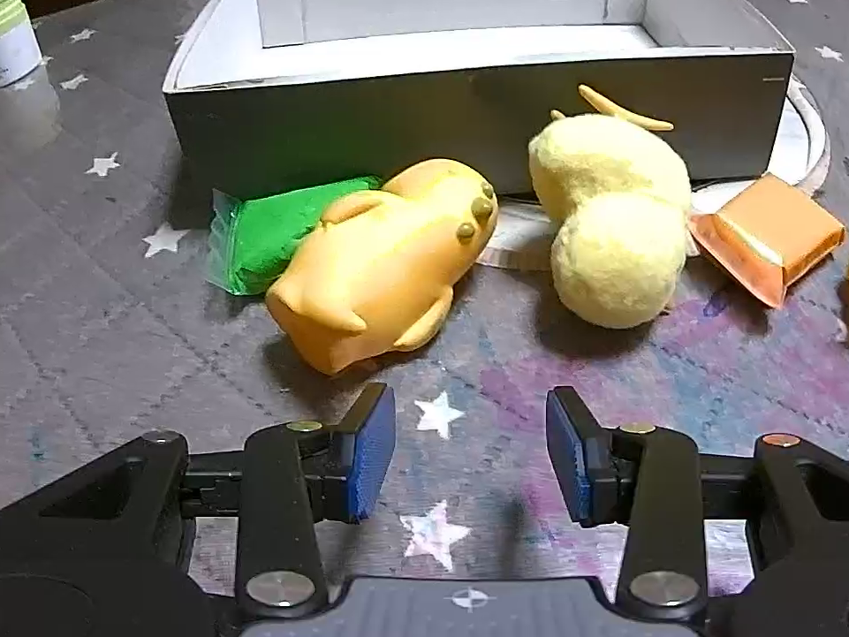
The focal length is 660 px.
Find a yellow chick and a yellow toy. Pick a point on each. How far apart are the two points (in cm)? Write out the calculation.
Yellow chick: at (612, 184), depth ≈ 22.7 cm
Yellow toy: at (367, 284), depth ≈ 20.7 cm
Gap across the image ≈ 8.9 cm
Depth gap = 22.7 - 20.7 = 2.0 cm
Straight-line distance = √(gap across the image² + depth gap²) = √(8.9² + 2.0²) = 9.1 cm
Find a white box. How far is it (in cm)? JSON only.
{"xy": [435, 84], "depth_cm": 25.7}
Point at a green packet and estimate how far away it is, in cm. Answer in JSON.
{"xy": [254, 239], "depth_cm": 25.3}
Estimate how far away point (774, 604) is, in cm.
5.4
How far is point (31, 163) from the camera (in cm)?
35.4
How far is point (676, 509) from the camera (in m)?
0.077
